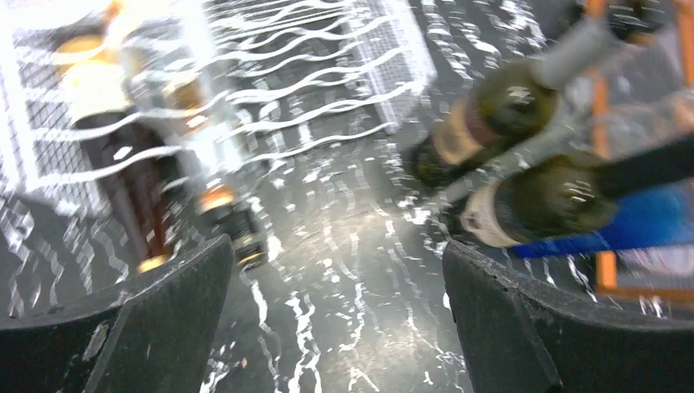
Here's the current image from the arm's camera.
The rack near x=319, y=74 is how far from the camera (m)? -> 0.485
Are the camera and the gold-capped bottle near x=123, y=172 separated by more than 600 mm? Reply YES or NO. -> NO
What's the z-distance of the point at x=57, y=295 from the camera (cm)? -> 38.3
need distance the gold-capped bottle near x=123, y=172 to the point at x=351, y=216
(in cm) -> 26.0
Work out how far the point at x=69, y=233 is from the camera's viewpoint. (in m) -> 0.398
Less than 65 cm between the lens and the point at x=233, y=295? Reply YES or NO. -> YES
